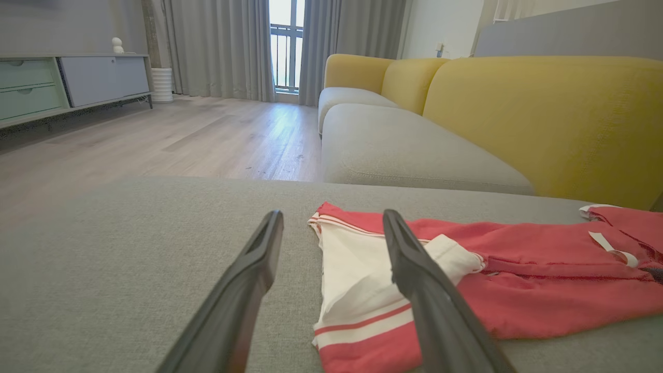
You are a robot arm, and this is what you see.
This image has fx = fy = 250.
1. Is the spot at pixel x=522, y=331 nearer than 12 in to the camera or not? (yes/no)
yes
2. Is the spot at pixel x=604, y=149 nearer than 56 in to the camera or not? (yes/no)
yes
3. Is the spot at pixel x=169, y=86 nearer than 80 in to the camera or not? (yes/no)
no
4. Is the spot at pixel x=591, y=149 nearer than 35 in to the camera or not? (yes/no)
yes
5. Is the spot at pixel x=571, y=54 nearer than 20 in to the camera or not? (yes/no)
no
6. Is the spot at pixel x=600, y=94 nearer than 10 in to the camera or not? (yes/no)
no
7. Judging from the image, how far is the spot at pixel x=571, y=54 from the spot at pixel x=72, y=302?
59.8 in
